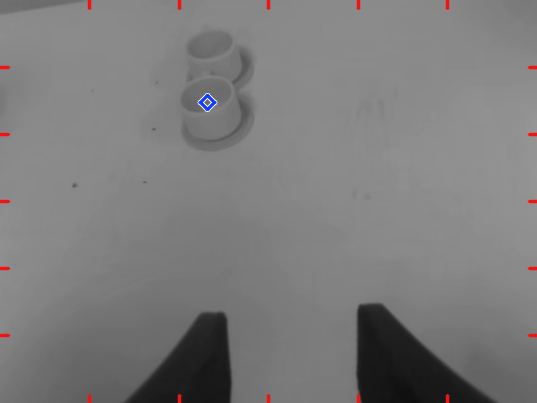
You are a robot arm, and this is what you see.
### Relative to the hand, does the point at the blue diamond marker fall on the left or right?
left

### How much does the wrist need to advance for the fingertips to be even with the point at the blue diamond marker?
14.7 inches

